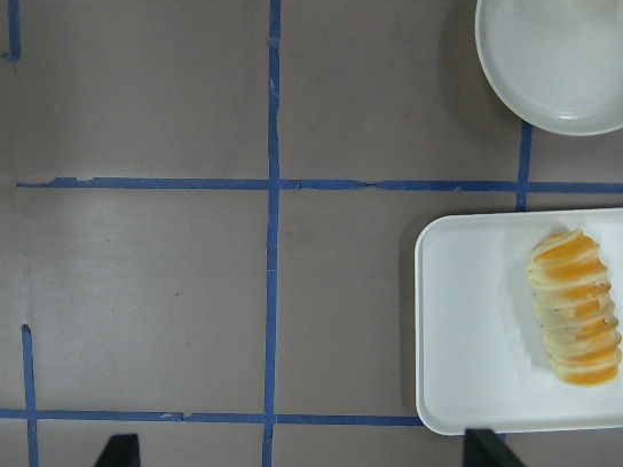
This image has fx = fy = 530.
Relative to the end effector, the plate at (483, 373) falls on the right.
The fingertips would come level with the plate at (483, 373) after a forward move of 37 centimetres.
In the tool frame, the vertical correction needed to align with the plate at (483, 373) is 11 centimetres down.
